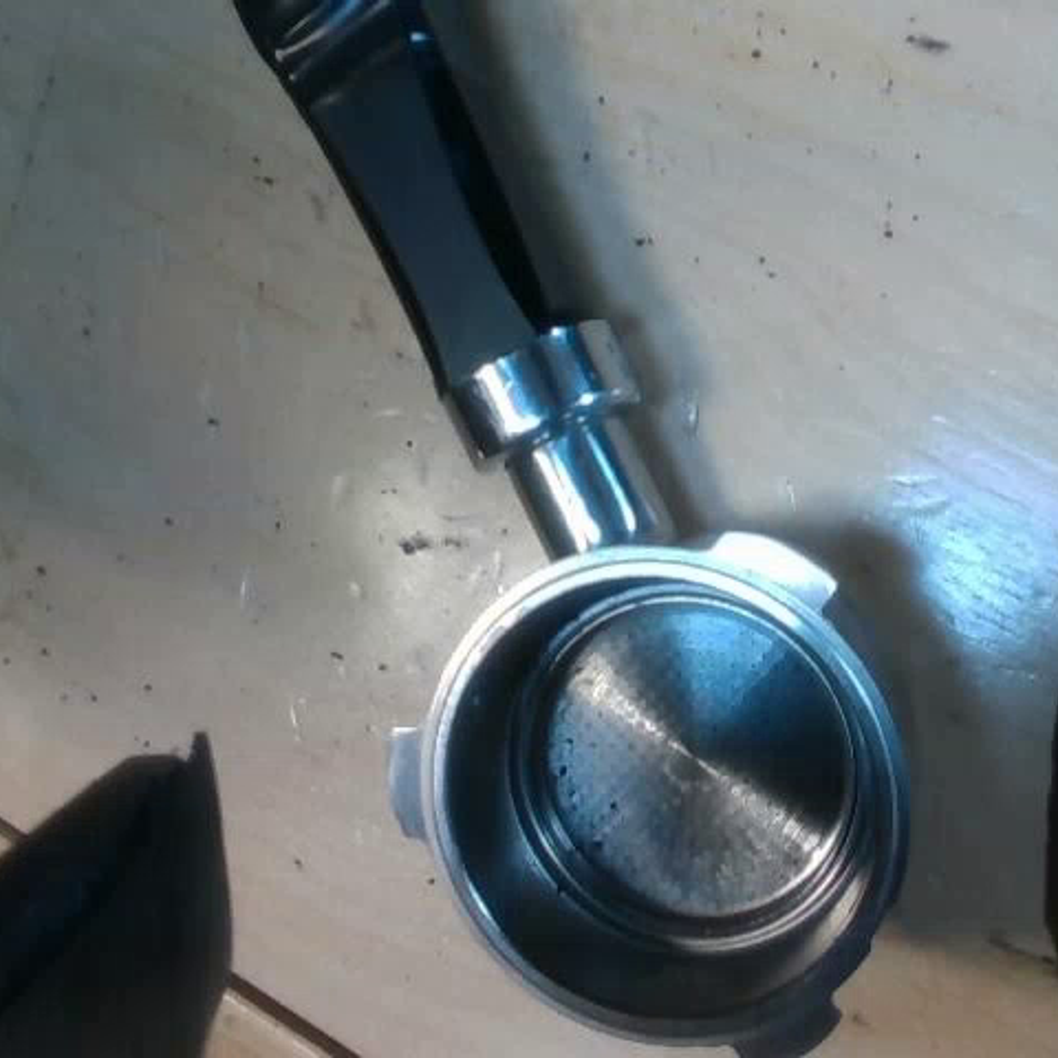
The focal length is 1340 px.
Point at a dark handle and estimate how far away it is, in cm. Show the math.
Location: (360, 65)
Edges: (349, 193), (471, 128)
Size in the image = sqrt((471 - 349)^2 + (193 - 128)^2) = 138 px
Physical size: about 1.9 cm
Distance = focal length * physical size / size in the image = 1340 * 1.9 / 138 = 18.4 cm
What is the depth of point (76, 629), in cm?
23.6
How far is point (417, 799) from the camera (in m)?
0.166
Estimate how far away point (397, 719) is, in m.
0.213
